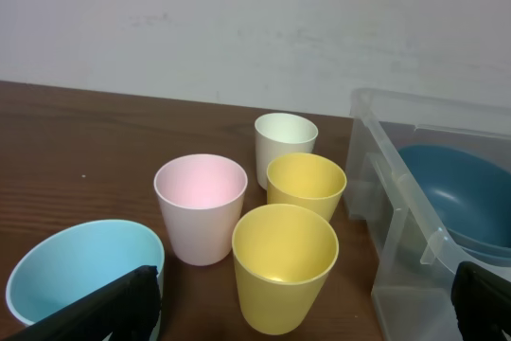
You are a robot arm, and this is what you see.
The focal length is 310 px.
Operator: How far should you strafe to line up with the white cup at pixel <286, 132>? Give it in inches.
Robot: Left 0.7 inches.
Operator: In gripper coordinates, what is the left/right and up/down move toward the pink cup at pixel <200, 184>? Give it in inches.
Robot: Left 3.8 inches / down 2.7 inches.
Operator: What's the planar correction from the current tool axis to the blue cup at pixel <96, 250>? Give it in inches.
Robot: Left 5.5 inches / down 2.7 inches.
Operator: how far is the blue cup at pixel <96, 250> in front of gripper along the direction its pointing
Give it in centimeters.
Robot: About 9.2 centimeters.
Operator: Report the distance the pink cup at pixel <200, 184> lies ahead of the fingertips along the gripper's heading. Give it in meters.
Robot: About 0.189 meters.
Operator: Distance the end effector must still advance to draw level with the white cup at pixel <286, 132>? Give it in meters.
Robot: About 0.301 meters.
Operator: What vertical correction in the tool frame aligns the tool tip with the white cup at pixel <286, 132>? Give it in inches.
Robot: Down 2.2 inches.
